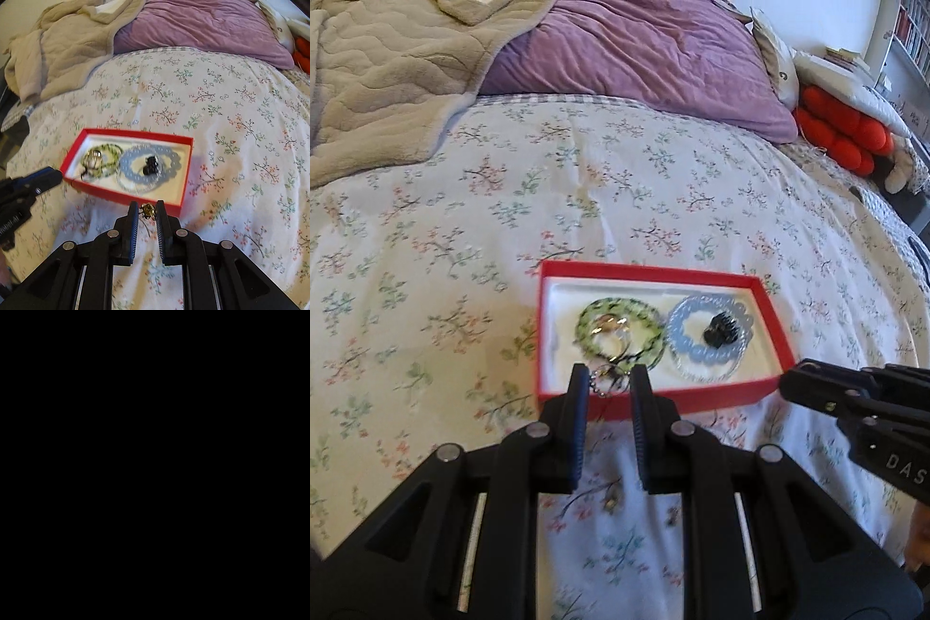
what is distance of the surface at column 239, row 141 to the camera
Report lengths in millimetres.
Answer:
Around 228 mm.
Which is nearer in depth, the gold charm at column 148, row 210 or the surface at column 161, row 276?
Answer:
The gold charm at column 148, row 210.
Camera-wise, the surface at column 146, row 135 or the surface at column 127, row 81, which is closer?
Answer:
The surface at column 146, row 135.
